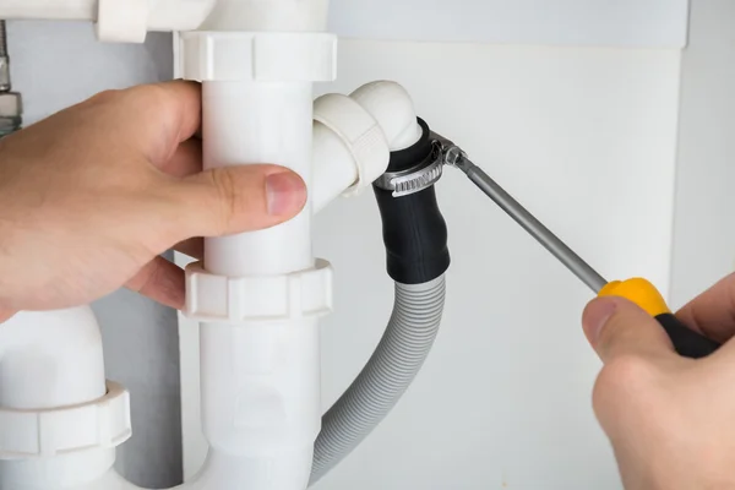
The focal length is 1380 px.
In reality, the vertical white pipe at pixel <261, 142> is 3.9 cm wide.
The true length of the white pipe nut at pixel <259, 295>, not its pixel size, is 5.4 cm.
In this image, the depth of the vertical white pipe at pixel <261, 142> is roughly 50.9 cm.
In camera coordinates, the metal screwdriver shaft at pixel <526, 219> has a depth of 63.9 cm.
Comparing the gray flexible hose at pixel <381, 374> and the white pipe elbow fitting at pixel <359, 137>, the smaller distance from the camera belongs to the white pipe elbow fitting.
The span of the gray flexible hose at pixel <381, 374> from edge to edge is 2.2 cm.
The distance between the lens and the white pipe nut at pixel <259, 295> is 51.4 cm.
